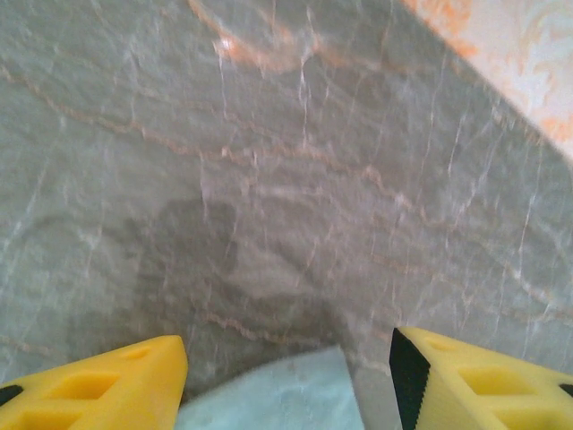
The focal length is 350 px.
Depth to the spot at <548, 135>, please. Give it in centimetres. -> About 13.4 cm.
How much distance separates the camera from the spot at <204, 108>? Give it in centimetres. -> About 10.0 cm.
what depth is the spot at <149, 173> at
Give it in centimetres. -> About 9.5 cm.
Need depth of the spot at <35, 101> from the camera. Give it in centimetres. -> About 8.9 cm.
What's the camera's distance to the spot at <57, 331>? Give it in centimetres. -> About 8.7 cm.
